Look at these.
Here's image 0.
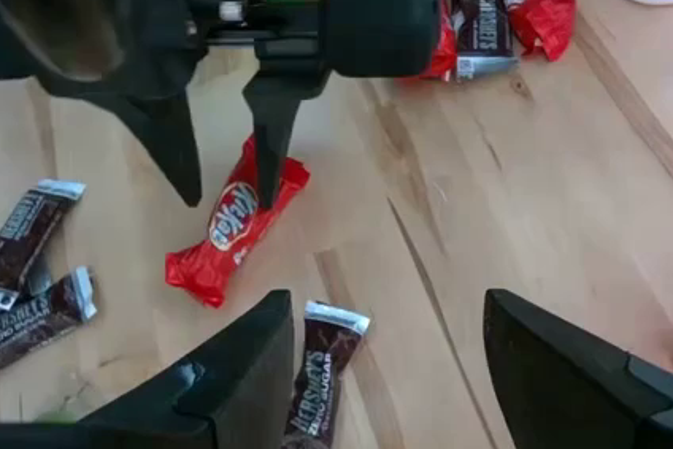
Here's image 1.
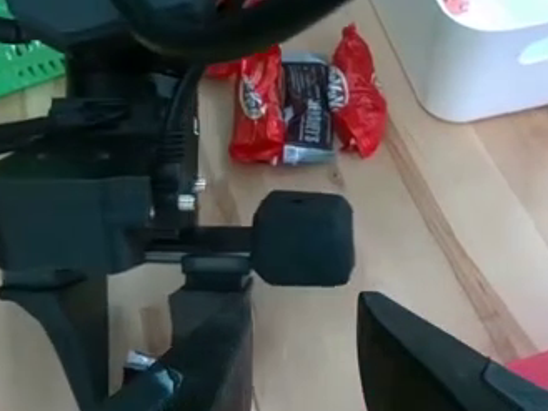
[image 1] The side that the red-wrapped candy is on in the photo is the right.
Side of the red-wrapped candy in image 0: left.
